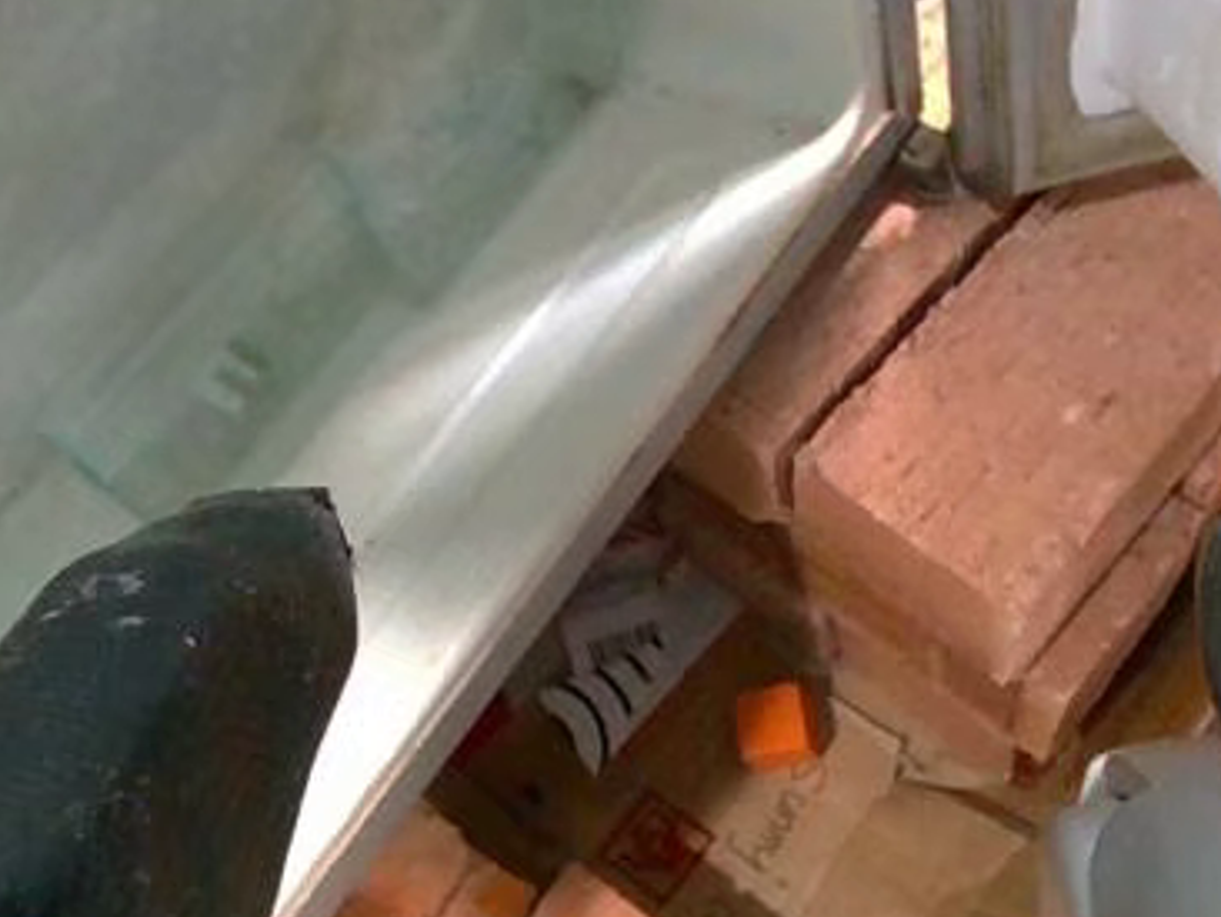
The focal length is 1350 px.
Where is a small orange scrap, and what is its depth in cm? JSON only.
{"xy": [775, 728], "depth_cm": 59.7}
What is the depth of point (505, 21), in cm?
43.0
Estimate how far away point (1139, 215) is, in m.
0.47
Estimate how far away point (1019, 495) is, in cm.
43.9
